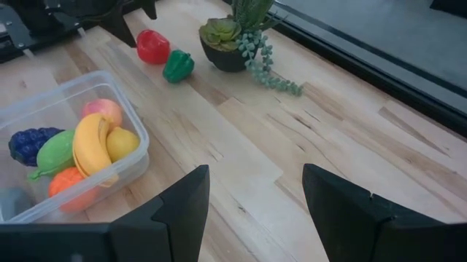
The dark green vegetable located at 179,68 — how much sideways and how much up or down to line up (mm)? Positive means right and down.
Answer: -101, -18
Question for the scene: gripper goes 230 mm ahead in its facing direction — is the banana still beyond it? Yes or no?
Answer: no
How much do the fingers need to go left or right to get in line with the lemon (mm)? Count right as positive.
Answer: -152
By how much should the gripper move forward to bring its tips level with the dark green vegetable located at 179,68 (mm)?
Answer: 302
